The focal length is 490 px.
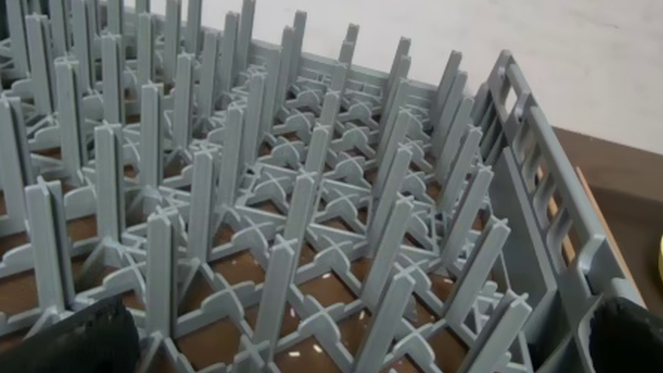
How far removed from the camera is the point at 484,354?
0.230 m

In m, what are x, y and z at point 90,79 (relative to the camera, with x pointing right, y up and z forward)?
(-0.210, 0.093, 0.427)

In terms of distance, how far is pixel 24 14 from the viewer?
44.0cm

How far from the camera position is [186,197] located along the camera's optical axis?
1.095 feet

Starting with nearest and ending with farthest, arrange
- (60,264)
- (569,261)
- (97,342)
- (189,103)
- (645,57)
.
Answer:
(97,342) → (60,264) → (569,261) → (189,103) → (645,57)

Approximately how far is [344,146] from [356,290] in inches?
6.37

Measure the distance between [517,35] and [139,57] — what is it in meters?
0.410

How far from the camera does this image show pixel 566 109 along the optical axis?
1.925ft

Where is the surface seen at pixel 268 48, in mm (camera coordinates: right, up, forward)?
(-70, 157, 545)

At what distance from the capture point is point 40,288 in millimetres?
245

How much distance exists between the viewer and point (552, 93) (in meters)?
0.577

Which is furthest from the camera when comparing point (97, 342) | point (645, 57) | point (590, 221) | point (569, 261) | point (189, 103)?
point (645, 57)

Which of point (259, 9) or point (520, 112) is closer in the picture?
point (520, 112)

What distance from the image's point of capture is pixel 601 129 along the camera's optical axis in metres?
0.594

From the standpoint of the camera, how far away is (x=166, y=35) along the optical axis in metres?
0.462

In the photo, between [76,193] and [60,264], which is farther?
[76,193]

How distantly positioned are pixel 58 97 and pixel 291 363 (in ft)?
0.743

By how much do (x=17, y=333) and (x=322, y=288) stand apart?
162 mm

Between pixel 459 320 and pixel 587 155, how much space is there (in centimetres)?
36.3

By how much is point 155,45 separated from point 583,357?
458 millimetres

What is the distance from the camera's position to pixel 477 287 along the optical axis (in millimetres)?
280

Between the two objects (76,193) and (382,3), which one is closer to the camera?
(76,193)

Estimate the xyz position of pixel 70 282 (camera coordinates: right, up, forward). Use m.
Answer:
(-0.130, -0.048, 0.253)
